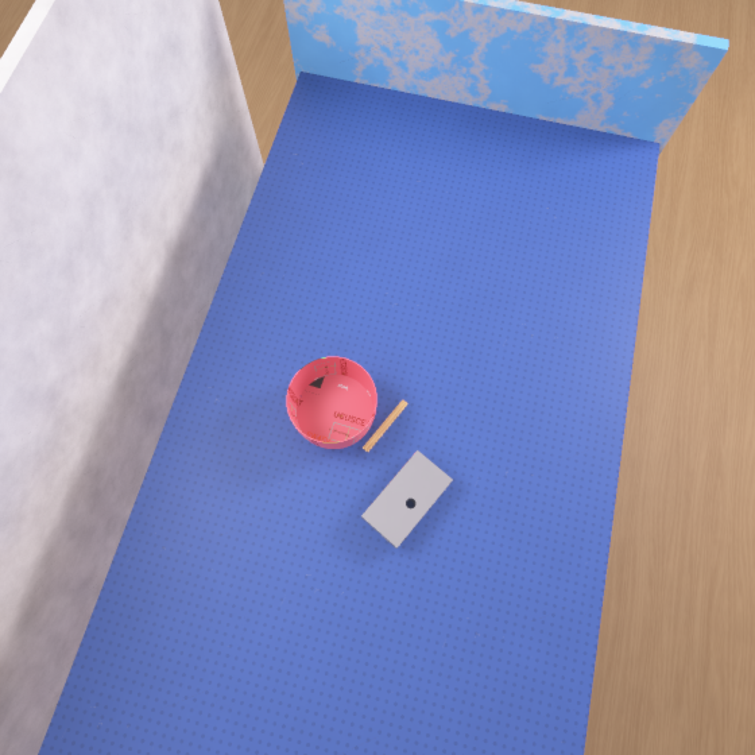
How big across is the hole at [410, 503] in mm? 14
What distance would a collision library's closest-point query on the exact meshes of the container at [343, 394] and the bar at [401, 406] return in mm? 9
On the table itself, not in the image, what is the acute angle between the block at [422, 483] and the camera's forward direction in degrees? 41
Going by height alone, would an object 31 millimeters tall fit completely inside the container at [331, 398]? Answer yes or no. yes
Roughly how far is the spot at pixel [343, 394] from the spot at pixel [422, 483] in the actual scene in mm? 179
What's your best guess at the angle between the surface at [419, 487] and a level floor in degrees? 0
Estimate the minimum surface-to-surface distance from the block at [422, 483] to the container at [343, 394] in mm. 71
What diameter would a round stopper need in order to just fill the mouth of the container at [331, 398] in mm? 123
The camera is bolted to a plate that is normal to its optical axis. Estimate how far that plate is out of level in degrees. 19
